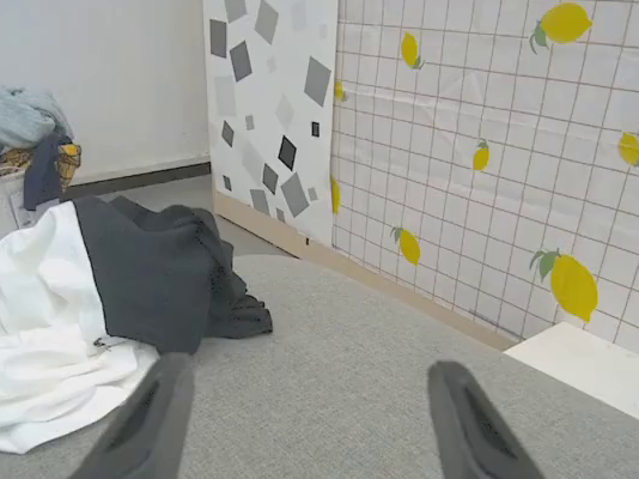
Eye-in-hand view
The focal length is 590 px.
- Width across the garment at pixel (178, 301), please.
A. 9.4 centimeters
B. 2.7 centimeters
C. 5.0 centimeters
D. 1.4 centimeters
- A
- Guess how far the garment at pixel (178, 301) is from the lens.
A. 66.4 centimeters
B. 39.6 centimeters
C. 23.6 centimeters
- B
